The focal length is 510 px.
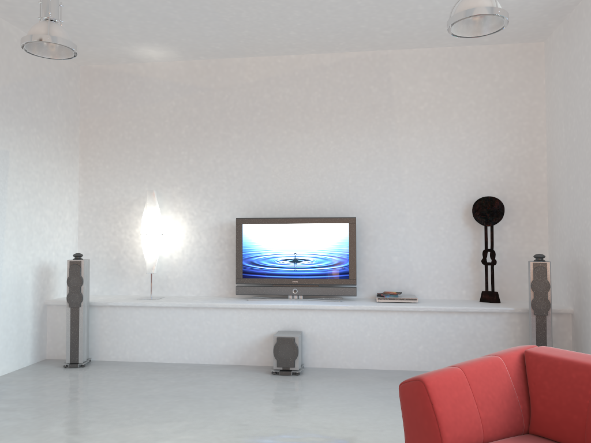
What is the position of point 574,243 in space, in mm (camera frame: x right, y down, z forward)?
(2661, 206, 4880)

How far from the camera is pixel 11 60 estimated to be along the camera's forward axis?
5.16m

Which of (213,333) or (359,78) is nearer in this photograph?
(213,333)

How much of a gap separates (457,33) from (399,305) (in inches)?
108

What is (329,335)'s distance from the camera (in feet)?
17.3

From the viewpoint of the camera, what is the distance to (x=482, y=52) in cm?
575

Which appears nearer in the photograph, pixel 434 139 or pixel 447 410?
pixel 447 410

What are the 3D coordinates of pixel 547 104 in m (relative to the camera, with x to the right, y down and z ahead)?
(2.75, -1.28, 5.58)

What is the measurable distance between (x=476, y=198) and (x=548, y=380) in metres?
3.43

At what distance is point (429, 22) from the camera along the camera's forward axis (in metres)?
5.15

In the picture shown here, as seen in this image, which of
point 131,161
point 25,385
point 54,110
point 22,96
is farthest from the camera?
point 131,161

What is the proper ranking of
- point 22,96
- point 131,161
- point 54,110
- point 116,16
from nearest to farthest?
point 116,16 → point 22,96 → point 54,110 → point 131,161

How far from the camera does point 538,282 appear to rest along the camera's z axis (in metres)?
4.69

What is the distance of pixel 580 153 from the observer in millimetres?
4724

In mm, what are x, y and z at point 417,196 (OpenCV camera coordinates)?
(1381, -278, 5792)

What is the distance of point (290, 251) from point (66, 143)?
2.98 meters

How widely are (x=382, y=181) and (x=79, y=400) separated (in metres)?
3.75

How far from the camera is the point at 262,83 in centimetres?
608

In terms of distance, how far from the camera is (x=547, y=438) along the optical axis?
8.09 feet

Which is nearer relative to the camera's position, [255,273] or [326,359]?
[326,359]

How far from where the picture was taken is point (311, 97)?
6.00 m

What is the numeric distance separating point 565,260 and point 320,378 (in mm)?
2705

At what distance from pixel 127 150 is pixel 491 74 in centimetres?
437
